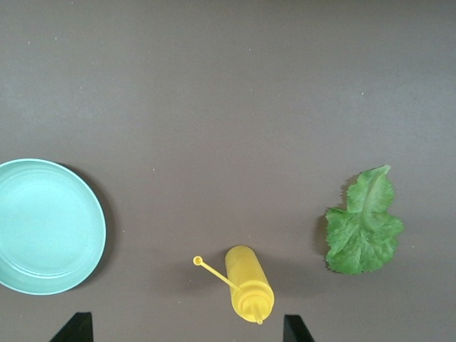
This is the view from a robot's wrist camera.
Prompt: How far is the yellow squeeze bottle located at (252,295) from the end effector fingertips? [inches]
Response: 7.8 inches

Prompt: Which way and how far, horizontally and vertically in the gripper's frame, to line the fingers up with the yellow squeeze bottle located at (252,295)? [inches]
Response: right by 2.2 inches and down by 2.4 inches

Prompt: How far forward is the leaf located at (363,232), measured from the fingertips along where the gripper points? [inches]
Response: 12.3 inches

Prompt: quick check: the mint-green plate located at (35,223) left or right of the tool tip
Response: left

